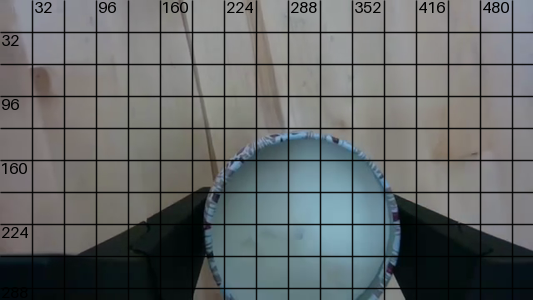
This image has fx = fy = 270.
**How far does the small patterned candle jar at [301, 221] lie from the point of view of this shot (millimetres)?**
87

